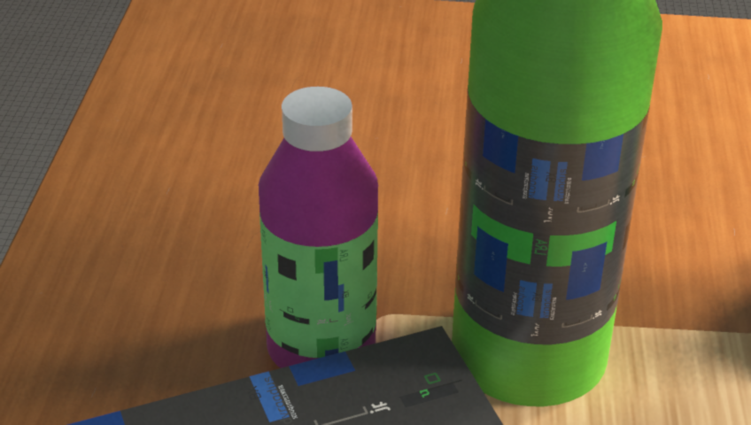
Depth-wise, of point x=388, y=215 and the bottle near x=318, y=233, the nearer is the bottle near x=318, y=233.
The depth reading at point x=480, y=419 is 59.1 centimetres.
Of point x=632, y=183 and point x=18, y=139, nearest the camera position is point x=632, y=183.
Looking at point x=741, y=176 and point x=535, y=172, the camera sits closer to point x=535, y=172.
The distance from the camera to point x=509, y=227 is 56.9 centimetres.
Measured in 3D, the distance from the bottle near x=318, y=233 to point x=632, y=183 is 13.6 centimetres.
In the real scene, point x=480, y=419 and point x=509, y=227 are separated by 8.8 centimetres, point to point.
